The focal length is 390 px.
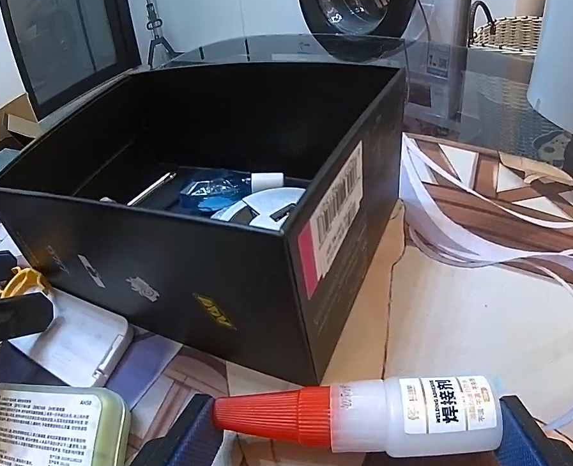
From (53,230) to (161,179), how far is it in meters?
0.106

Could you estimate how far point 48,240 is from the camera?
6.16 inches

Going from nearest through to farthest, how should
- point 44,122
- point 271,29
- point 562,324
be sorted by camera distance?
point 562,324 → point 271,29 → point 44,122

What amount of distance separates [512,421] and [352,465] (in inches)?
2.29

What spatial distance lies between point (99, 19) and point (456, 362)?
2671mm

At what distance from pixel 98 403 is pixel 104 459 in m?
0.021

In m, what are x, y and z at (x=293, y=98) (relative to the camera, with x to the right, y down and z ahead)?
(0.002, -0.073, 0.205)

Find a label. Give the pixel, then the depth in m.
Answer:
(50, 440), 0.115 m

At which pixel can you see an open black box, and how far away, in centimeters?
[235, 267], 10.5 centimeters

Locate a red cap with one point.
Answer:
(285,416)

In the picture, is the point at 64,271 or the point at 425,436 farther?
the point at 64,271

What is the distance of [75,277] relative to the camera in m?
0.170

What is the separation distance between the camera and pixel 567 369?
0.400 ft

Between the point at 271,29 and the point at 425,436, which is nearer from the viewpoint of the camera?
the point at 425,436

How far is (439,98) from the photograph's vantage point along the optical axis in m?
0.388

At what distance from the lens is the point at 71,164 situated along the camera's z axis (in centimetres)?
21.6

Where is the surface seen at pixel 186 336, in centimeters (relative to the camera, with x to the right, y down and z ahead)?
(-4.2, 4.1, 15.4)

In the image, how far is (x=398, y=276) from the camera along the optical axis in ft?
0.567

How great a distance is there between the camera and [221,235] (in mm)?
97

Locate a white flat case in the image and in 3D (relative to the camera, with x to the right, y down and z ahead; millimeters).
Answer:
(82, 337), at (-99, 44, 164)

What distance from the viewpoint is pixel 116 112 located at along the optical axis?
0.239 meters
